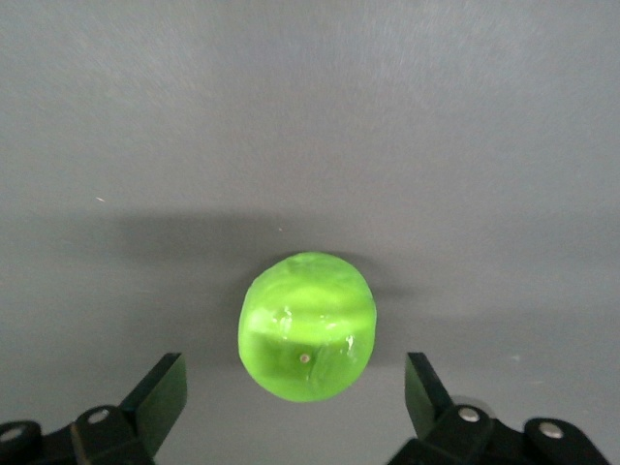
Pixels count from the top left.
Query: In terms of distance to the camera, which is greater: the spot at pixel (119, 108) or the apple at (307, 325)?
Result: the spot at pixel (119, 108)
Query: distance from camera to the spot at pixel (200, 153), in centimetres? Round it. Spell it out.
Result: twenty-two centimetres
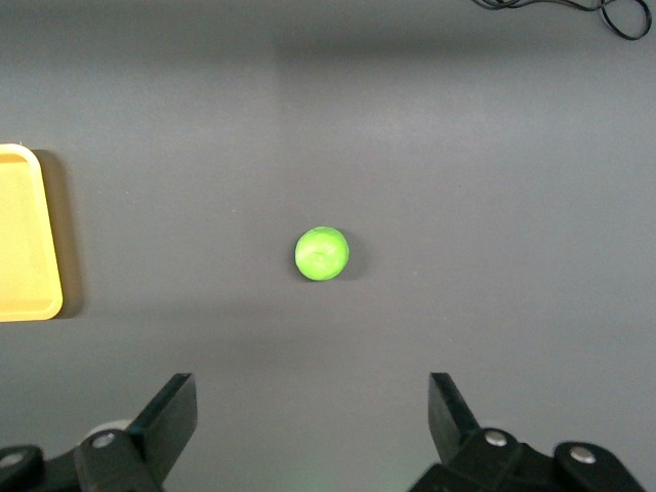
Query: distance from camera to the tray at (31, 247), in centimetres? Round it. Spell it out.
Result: sixty-two centimetres
